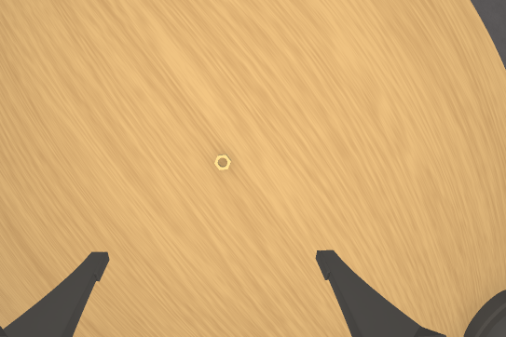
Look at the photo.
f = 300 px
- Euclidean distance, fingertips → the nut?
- 9.0 cm
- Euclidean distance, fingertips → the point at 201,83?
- 12.0 cm
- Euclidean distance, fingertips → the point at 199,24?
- 14.9 cm
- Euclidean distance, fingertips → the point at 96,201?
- 14.0 cm
